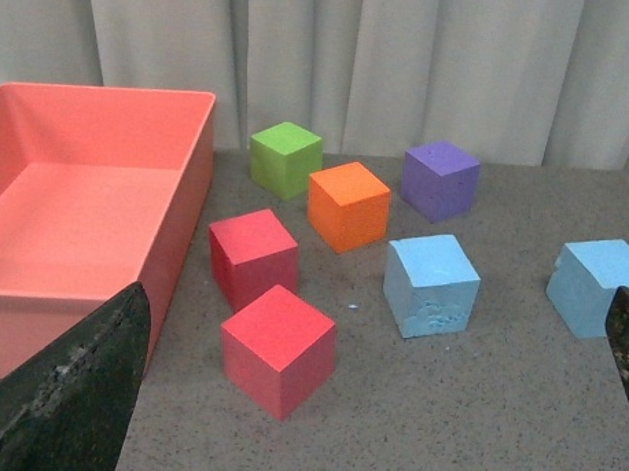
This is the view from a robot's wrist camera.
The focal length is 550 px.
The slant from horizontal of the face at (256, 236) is 1°.
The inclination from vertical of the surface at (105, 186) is 90°.
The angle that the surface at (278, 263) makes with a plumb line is 0°.
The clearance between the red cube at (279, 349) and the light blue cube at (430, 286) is 2.8 in.
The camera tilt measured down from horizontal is 37°.
